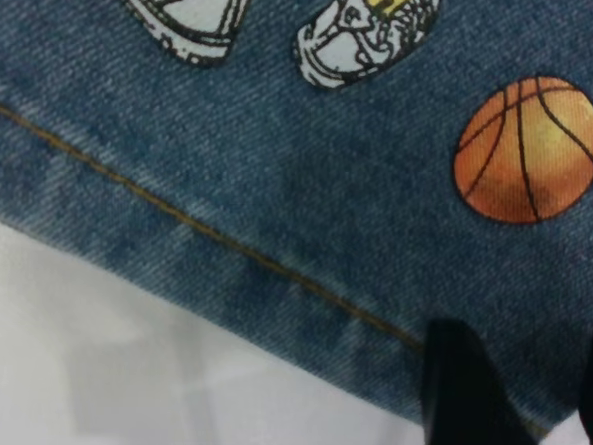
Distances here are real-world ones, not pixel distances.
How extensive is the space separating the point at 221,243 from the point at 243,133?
0.066 ft

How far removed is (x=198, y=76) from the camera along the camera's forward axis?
0.102 metres

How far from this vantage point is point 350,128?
108 mm

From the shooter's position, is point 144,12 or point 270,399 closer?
point 144,12

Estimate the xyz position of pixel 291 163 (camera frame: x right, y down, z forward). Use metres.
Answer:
(-0.001, -0.011, 0.109)

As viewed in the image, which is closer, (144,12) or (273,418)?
(144,12)

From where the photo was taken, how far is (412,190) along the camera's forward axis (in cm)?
11.3

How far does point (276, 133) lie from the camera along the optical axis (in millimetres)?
107

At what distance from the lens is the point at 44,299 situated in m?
0.114

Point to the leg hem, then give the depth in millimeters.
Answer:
[206, 231], 110 millimeters

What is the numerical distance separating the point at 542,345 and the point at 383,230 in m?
0.042

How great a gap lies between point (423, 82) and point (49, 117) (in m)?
0.062

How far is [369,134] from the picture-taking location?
109 mm

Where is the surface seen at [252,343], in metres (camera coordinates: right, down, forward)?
(-0.008, 0.023, 0.118)

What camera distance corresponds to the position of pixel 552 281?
0.121 meters

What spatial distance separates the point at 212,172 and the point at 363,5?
37mm

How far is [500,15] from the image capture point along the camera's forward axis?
103mm
